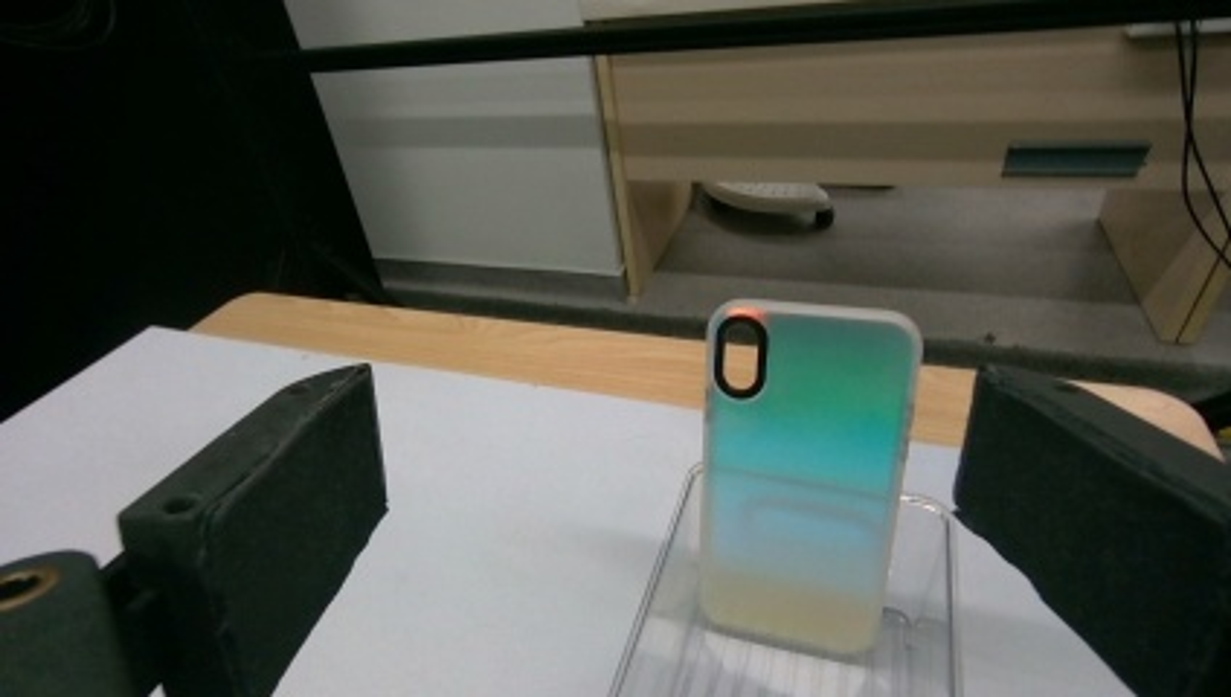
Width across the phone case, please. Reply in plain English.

The phone case is roughly 0.070 m across.

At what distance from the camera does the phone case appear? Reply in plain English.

Looking through the camera, the phone case is about 0.230 m away.

